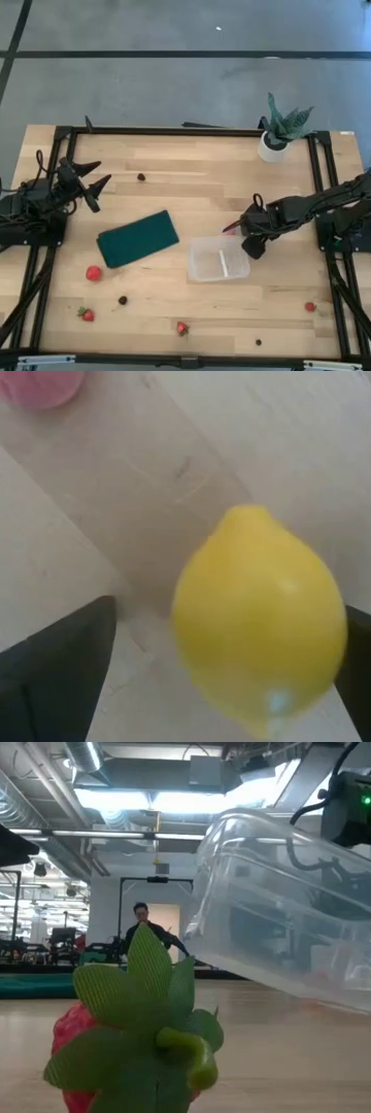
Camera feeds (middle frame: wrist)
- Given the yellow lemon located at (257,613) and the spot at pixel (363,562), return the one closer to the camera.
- The yellow lemon located at (257,613)
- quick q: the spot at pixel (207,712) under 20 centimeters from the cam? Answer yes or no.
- Yes
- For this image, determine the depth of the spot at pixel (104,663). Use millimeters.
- About 88 millimeters
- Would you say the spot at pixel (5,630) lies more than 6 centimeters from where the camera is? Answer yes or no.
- Yes
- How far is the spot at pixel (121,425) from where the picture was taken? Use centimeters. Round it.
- About 10 centimeters
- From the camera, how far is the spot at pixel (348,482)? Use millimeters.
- About 98 millimeters
